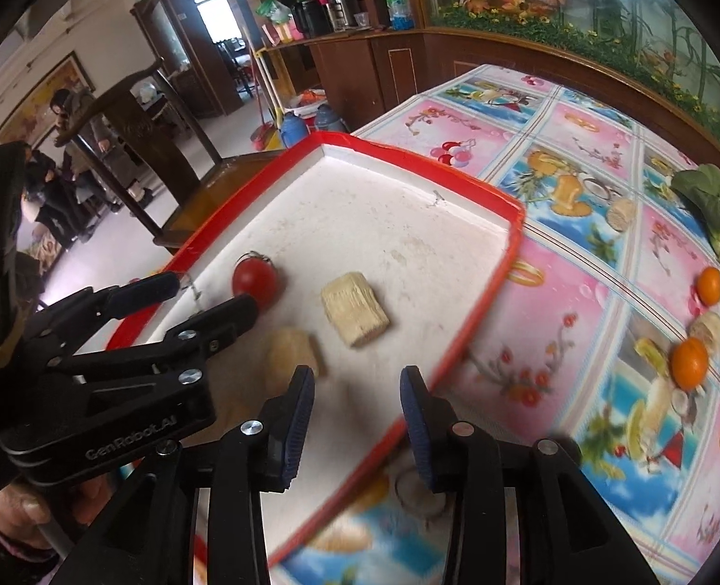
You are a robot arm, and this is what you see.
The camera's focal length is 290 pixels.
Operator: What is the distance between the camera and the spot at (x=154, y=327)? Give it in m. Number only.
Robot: 0.20
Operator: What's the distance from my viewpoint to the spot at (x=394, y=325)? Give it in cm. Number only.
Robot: 17
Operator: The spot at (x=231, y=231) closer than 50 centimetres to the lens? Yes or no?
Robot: Yes.
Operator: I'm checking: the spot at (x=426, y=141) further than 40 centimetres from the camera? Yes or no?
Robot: No.
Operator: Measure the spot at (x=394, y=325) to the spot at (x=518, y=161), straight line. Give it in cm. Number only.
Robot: 21
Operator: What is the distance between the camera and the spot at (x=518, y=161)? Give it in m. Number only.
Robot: 0.23
